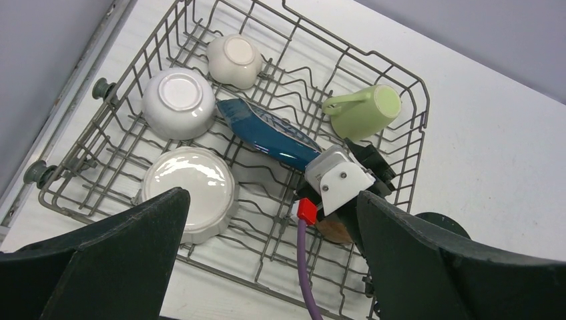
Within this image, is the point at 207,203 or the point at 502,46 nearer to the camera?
the point at 207,203

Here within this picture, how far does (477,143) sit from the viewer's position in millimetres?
652

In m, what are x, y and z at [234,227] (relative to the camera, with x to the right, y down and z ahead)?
(-0.071, 0.097, 0.437)

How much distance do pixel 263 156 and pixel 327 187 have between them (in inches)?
9.73

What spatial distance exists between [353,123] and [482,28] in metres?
0.451

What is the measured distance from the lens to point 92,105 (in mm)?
426

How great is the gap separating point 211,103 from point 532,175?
0.751 m

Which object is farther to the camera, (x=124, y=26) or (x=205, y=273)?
(x=124, y=26)

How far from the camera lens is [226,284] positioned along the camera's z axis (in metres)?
0.414

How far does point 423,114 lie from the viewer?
0.513 m

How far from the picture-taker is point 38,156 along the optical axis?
15.32 inches

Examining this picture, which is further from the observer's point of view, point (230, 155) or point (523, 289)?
point (230, 155)

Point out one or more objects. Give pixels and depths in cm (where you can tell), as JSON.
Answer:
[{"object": "ridged white bowl", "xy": [190, 190]}, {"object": "light green mug", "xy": [364, 110], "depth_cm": 46.1}, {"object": "brown bowl", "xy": [334, 230], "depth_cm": 44.1}, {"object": "dark blue dish", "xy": [267, 133]}, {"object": "plain white bowl", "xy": [178, 103], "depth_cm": 40.4}, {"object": "rack", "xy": [280, 220], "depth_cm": 46.1}]

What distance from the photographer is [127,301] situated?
93 mm

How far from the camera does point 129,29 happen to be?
1.567ft

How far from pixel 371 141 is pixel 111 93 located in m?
0.430

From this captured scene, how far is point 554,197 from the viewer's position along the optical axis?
0.679 m

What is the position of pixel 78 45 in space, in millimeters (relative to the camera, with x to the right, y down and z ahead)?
(-315, -185, 443)
